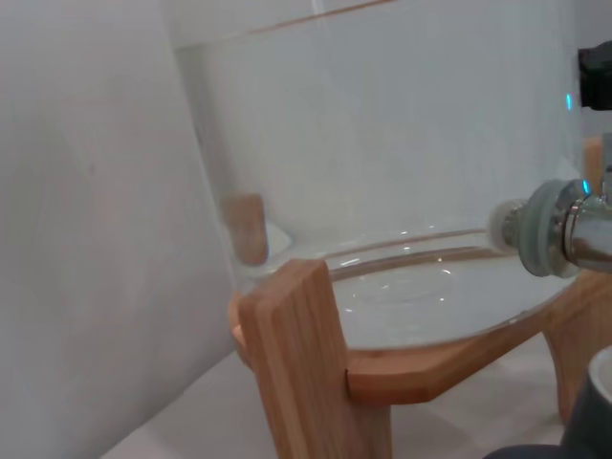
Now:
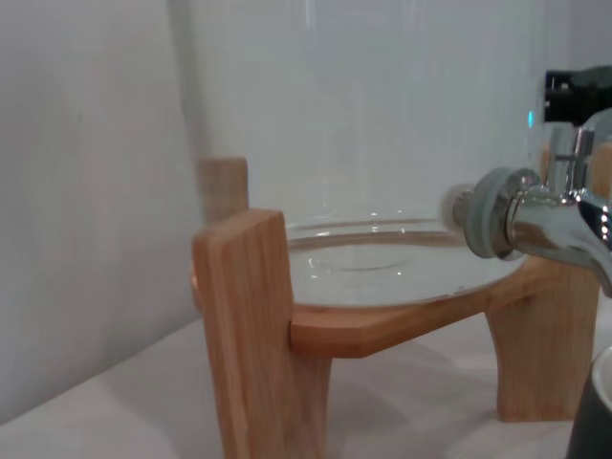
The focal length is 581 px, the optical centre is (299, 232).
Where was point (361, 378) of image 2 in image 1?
hidden
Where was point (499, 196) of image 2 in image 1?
[553, 214]
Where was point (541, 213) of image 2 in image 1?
[600, 226]
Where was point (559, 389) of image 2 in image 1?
out of view
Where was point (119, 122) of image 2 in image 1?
[129, 165]
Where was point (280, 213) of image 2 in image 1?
[323, 263]
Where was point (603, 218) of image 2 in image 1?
out of view
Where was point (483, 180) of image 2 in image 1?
[532, 197]
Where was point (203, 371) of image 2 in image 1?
[249, 407]
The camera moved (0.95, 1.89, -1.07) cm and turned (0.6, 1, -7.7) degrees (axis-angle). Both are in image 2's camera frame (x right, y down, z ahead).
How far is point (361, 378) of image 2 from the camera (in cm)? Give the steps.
Match in image 1: hidden, so can't triangulate
Depth ≈ 35.7 cm
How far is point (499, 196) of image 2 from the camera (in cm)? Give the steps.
Match in image 1: (553, 214)
Lens distortion: small
Corrected for the turn = (553, 214) rotated by (-0.6, -1, 7.7) degrees = (541, 253)
Shift in y = 253 − 196 = 57 px
Pixels from centre = 253 − 232 = 21 px
Depth = (focal length × move down − pixels from centre × move ahead) / shift = (581 × 1.89 − 21 × (-1.07)) / 57 = (1098.09 − (-22.47)) / 57 = 1120.56 / 57 = 19.7 cm
